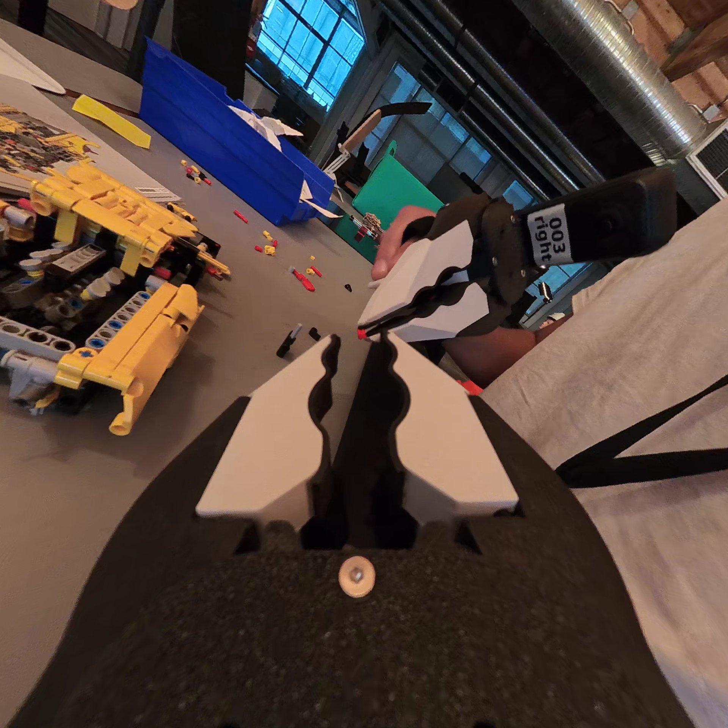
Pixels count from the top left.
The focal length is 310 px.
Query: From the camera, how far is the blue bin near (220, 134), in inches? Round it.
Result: 19
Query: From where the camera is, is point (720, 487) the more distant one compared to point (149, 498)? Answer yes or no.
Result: Yes.
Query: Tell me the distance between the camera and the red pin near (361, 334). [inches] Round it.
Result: 6
